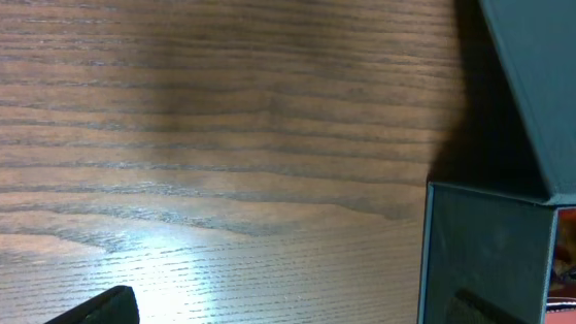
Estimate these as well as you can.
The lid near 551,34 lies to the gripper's right.
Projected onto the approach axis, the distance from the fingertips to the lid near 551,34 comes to 11.2 centimetres.
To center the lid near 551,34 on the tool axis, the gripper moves 13.2 centimetres right and 6.7 centimetres up.
